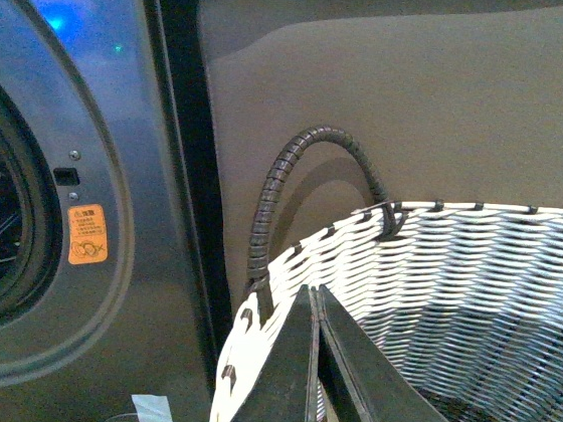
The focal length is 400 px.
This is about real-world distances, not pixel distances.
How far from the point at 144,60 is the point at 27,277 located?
25.0 centimetres

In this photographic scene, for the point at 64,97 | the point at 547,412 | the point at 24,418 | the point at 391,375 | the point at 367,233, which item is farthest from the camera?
the point at 24,418

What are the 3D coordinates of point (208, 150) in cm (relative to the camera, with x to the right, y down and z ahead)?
(-6.0, -5.0, 32.7)

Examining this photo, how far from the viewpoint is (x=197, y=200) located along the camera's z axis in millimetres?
344

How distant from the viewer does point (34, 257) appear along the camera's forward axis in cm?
36.1

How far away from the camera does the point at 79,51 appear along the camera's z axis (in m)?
0.256

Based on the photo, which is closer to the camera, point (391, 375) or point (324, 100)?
point (391, 375)

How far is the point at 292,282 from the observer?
28.0 centimetres

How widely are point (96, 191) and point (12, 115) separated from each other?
81mm

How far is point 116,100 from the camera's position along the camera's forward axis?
10.81 inches

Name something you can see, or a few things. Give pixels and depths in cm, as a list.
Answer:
- dark wrapped handle (272,182): 23.8 cm
- basket (450,290): 37.7 cm

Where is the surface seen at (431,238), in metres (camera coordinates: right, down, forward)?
(0.128, 0.023, 0.344)

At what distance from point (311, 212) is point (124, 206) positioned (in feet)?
0.513

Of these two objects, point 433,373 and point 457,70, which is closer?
point 457,70

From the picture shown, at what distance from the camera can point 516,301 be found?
37.5 cm

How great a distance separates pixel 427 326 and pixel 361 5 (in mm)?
304

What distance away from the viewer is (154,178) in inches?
12.15

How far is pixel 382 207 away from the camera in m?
0.317
